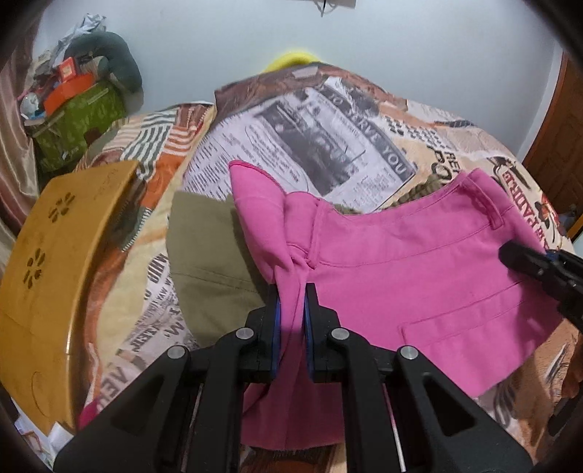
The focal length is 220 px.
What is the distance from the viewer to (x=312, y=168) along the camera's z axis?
264mm

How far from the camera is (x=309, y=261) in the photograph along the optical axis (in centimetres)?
13.1

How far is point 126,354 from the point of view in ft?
0.33

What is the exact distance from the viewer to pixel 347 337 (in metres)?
0.07

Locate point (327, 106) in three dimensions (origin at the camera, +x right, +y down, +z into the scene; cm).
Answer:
(5.0, -18.6, 28.5)

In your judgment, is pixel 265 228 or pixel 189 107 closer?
pixel 265 228

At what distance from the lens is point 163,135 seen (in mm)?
458

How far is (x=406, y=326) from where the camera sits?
0.12 meters

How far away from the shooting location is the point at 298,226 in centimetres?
13.6

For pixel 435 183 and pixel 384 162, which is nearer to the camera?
pixel 435 183

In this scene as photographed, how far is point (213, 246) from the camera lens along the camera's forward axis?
0.491 ft

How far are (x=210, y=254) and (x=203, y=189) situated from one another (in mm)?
115

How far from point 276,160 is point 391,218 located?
15.0 centimetres

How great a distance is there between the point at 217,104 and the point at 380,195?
0.33m

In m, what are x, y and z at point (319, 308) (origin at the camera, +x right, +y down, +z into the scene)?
(0.011, 0.032, 0.093)

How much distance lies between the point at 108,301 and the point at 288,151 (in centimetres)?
26.9

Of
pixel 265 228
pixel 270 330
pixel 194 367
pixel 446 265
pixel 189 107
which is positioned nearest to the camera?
pixel 194 367

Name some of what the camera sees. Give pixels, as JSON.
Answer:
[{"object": "wooden lap tray", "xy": [55, 273]}]
